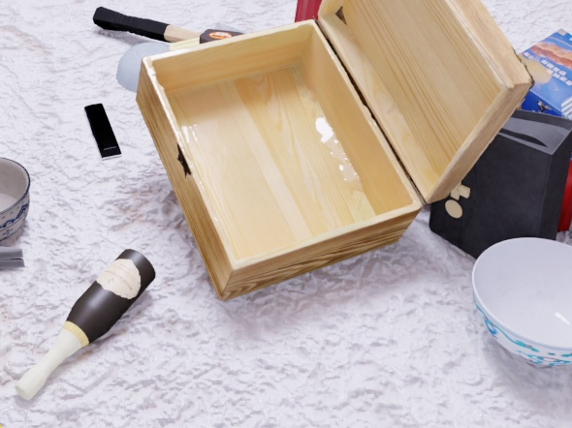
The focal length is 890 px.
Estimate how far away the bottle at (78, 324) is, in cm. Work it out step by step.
Edges: (145, 256), (21, 397)
Actual span ≈ 19.1 cm
Span in pixels = √((145 - 21)² + (397 - 256)²) = 188 px
Distance from the camera = focal length × actual span / span in pixels = 890 × 19.1 / 188 = 90.4 cm
